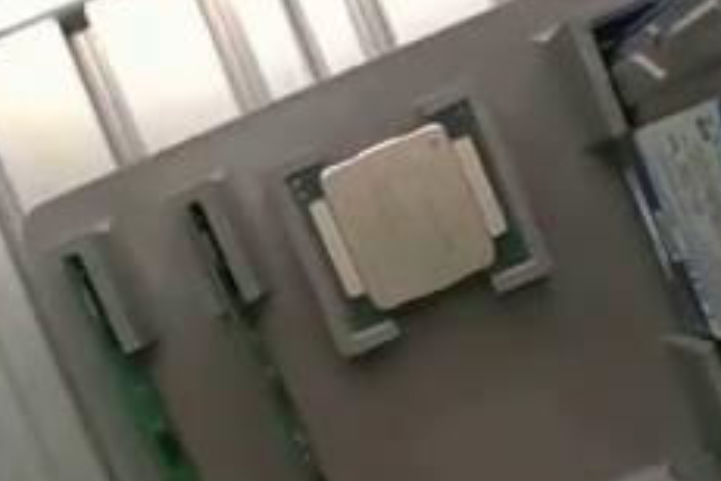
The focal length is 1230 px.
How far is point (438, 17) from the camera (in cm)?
35.9
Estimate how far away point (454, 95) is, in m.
0.345
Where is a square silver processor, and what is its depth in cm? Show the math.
Location: (404, 217)
Endpoints: (327, 252), (488, 183)
Span in pixels = √((488 − 327)² + (252 − 183)²) = 175 px
True span ≈ 4.9 cm
Depth = focal length × true span / span in pixels = 1230 × 4.9 / 175 = 34.4 cm
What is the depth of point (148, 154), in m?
0.361
